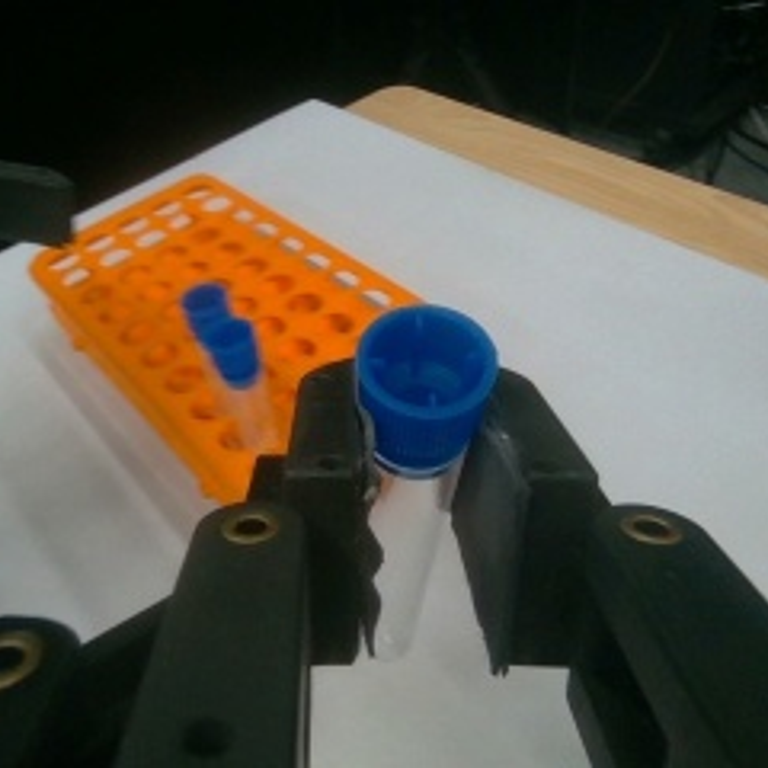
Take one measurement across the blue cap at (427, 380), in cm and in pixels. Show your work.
Actual size ~ 1.9 cm
Edges: (421, 305), (436, 471)
Size in pixels = sqrt((436 - 421)**2 + (471 - 305)**2) = 167 px
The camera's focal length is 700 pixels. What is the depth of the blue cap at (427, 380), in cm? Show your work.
Depth = focal length * actual size / size in pixels = 700 * 1.9 / 167 = 8.0 cm
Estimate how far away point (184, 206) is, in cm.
40.9
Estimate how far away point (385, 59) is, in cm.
154.3
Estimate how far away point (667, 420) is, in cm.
31.3
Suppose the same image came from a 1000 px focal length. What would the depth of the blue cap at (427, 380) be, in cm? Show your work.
Depth = focal length * actual size / size in pixels = 1000 * 1.9 / 167 = 11.4 cm
